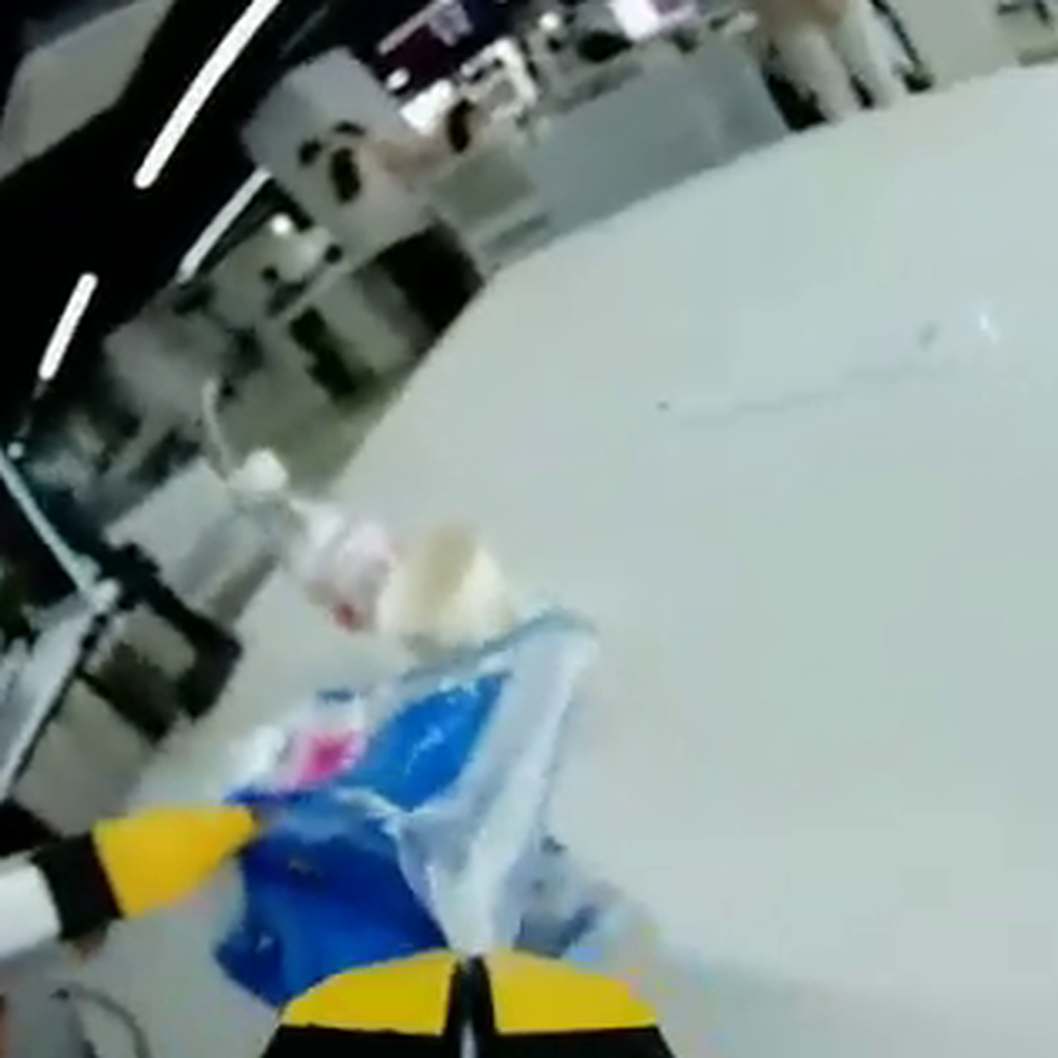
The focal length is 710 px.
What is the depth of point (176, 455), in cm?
458.5
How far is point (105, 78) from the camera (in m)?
2.346
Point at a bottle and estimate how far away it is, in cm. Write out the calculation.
Location: (334, 552)
Endpoints: (245, 460), (378, 593)
Span in the image = sqrt((378 - 245)^2 + (593 - 460)^2) = 188 px
Physical span ≈ 10.3 cm
Distance = focal length * physical span / span in the image = 710 * 10.3 / 188 = 38.9 cm
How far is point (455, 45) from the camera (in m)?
2.618
